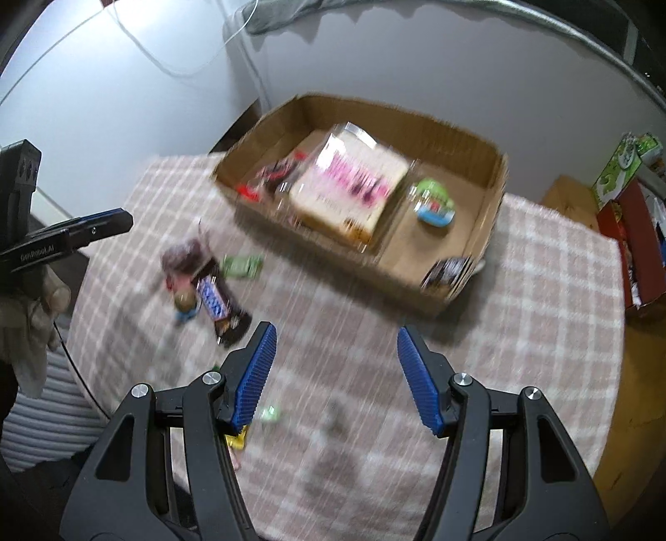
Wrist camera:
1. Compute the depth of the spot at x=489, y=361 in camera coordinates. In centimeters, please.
about 17.2 centimeters
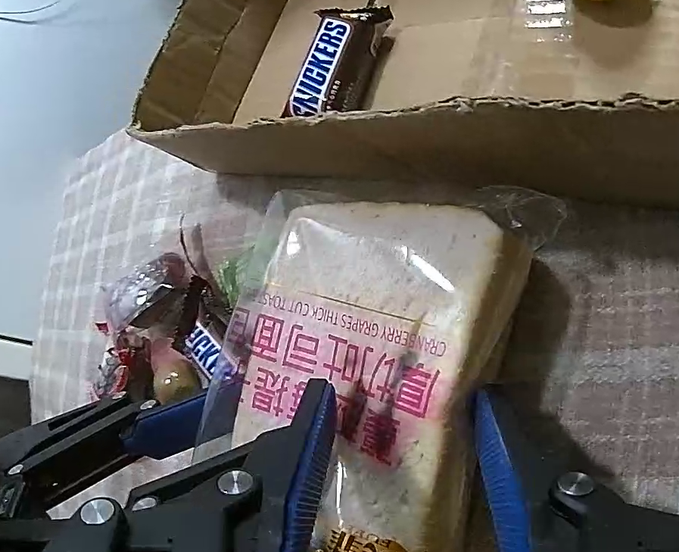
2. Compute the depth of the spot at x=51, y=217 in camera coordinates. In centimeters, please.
about 47.1 centimeters
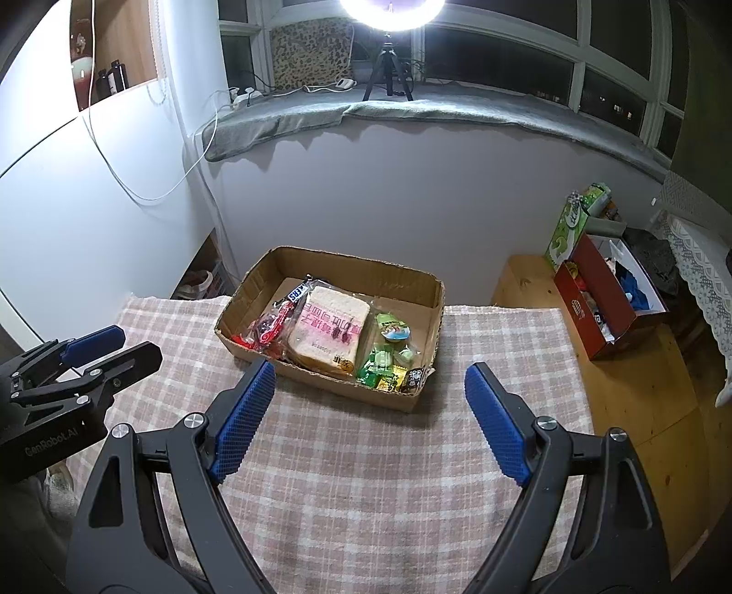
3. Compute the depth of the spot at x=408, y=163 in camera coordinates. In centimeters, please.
about 64.9 centimeters
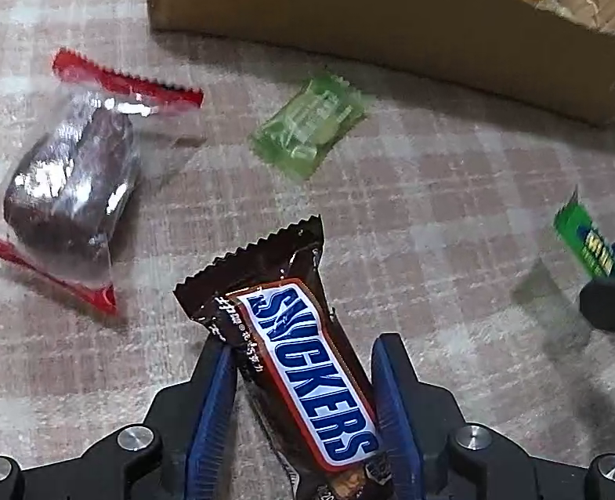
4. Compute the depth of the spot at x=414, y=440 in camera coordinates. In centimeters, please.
about 8.2 centimeters
